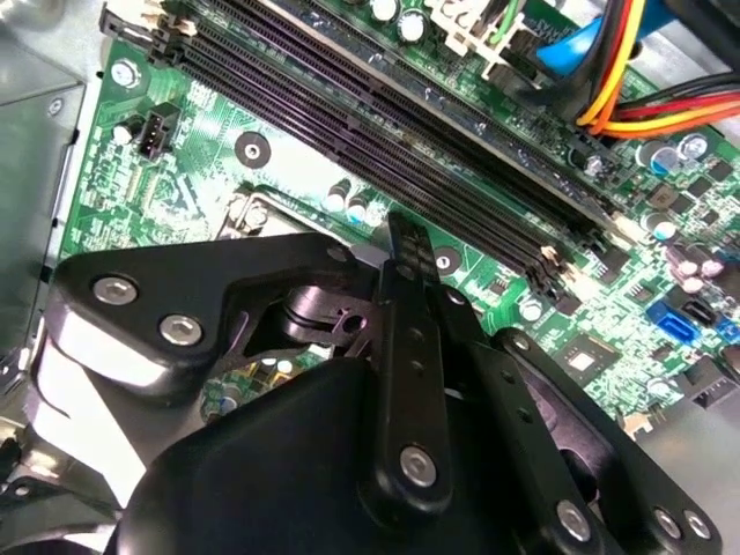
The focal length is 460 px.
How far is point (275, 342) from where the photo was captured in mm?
110

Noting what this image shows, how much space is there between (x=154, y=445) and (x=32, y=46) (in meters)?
0.149

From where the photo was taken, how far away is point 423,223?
15.8cm

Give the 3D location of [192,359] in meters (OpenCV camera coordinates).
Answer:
(-0.026, 0.012, 0.067)

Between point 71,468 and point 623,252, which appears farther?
point 71,468

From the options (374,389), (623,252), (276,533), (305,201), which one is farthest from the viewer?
(305,201)

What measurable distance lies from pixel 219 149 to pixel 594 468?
0.456 feet

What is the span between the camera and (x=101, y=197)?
0.163 meters

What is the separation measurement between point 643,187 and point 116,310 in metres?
0.151

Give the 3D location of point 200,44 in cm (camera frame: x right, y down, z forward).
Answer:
(-4.8, -6.6, 12.9)

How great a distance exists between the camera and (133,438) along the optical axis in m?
0.063

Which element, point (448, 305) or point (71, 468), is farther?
point (71, 468)

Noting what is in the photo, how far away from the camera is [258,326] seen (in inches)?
4.29

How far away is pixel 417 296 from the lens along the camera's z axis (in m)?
0.113

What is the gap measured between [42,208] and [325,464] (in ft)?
0.533

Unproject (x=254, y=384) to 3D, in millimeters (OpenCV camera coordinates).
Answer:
(-51, 49, 205)

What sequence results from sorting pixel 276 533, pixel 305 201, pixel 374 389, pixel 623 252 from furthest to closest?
1. pixel 305 201
2. pixel 623 252
3. pixel 374 389
4. pixel 276 533

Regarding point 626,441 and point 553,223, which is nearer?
point 626,441

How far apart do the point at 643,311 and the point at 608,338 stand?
0.052ft

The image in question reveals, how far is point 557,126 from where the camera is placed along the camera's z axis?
0.449 ft

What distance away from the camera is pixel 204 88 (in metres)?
0.141

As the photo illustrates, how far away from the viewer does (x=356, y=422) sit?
75 millimetres

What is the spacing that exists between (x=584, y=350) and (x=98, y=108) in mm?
194
